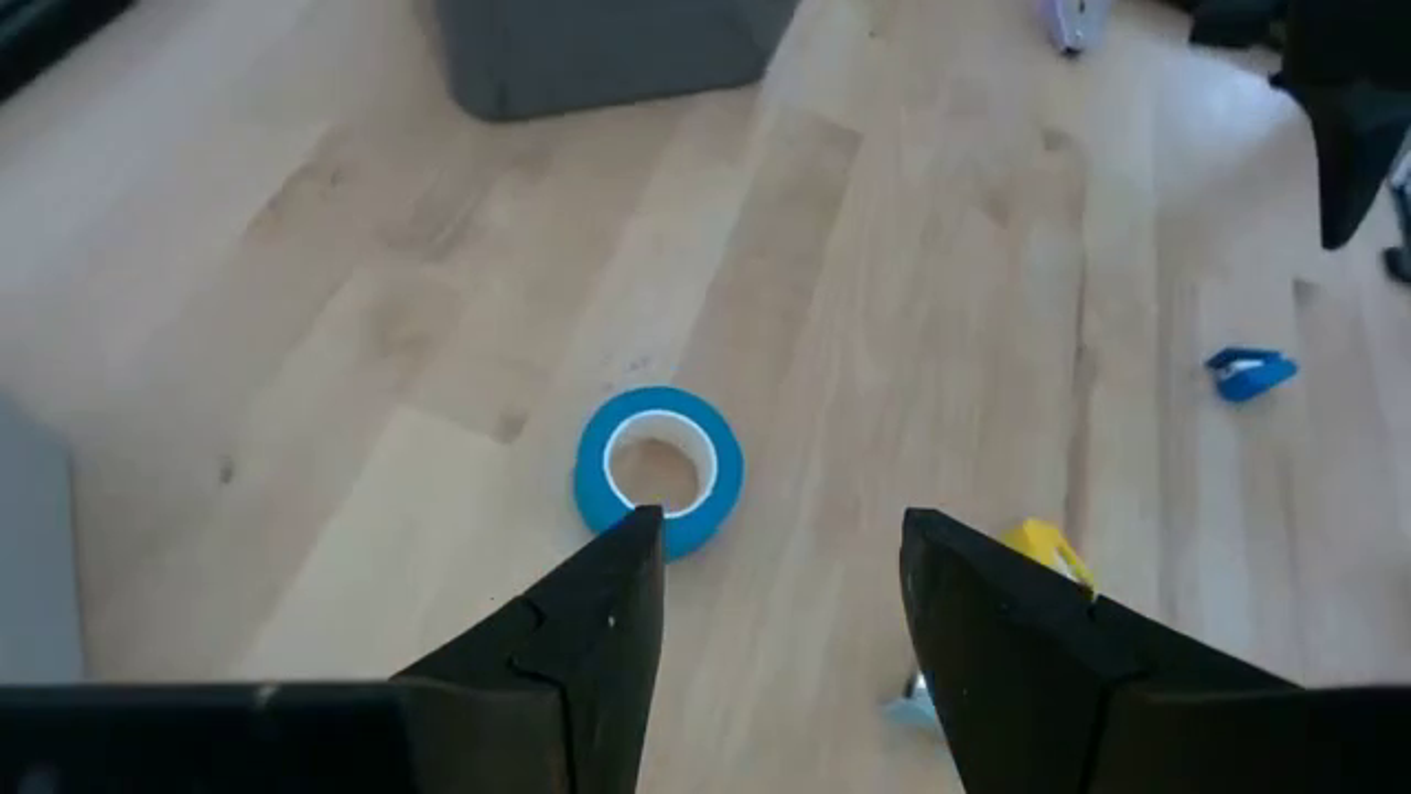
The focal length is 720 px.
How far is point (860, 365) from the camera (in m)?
0.333
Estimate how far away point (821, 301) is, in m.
0.344
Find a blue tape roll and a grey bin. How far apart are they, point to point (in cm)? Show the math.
Blue tape roll: at (658, 411), depth ≈ 27.1 cm
Grey bin: at (545, 56), depth ≈ 32.3 cm
Offset across the image ≈ 17.0 cm
Depth offset = 32.3 - 27.1 = 5.2 cm
Total distance = √(offset across the image² + depth offset²) = √(17.0² + 5.2²) = 17.8 cm
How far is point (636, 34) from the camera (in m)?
0.333
